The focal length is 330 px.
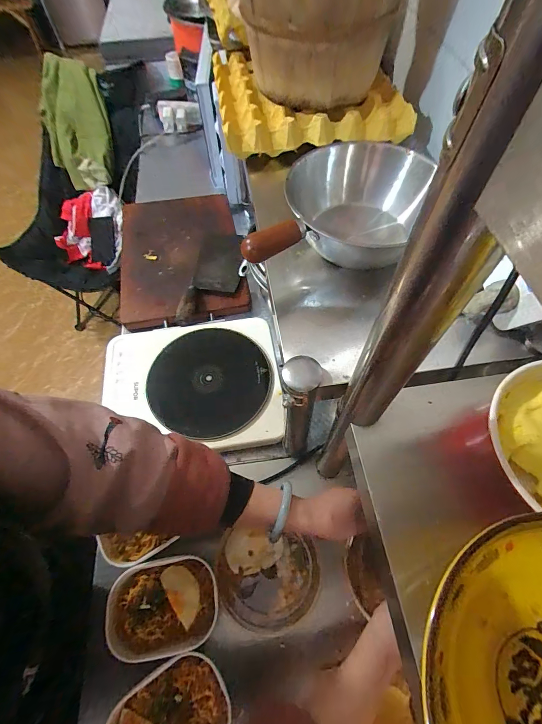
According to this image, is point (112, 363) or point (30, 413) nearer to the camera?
point (30, 413)

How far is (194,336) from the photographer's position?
24.51 inches

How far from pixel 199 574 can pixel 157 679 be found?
11.2cm

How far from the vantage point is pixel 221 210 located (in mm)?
844

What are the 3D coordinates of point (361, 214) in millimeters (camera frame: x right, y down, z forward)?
(120, -195, 432)

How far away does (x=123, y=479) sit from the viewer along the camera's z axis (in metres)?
0.302

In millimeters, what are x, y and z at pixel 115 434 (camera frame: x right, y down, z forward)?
(-150, 69, 315)

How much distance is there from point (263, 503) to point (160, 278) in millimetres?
552

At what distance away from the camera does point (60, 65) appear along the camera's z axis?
1183 millimetres

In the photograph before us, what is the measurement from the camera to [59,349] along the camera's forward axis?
151.7cm

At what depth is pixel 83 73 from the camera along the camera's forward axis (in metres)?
1.153

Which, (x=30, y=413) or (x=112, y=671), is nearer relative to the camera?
(x=30, y=413)

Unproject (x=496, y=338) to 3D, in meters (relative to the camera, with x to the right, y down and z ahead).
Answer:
(0.237, -0.025, 0.344)

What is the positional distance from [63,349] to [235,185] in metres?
1.172

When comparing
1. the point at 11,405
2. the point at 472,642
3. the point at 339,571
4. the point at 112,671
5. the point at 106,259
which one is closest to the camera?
the point at 472,642

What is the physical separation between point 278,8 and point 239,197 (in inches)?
18.18

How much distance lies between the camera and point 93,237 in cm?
136.6

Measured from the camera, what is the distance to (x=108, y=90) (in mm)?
1208

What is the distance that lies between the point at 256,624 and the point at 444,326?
1.420 ft

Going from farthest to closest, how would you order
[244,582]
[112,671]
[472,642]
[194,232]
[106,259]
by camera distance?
[106,259] > [194,232] > [112,671] > [244,582] > [472,642]

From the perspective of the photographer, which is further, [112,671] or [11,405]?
[112,671]

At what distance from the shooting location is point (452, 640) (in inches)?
7.83

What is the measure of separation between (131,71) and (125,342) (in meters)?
1.186
